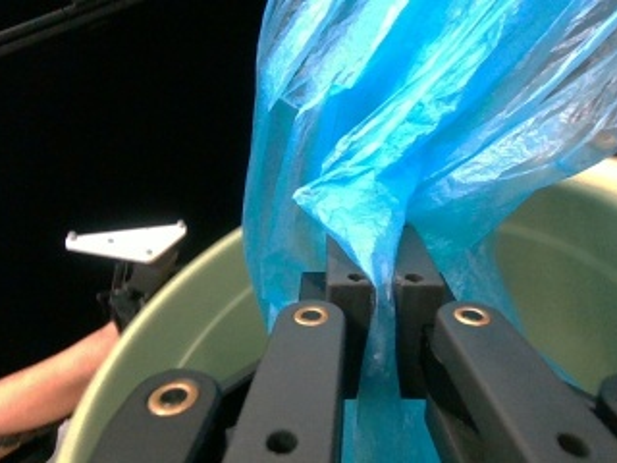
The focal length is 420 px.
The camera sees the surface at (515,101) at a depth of 117 millimeters.
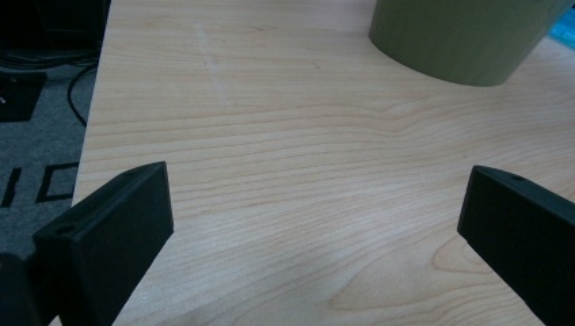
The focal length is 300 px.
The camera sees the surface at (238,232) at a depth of 136 millimeters.
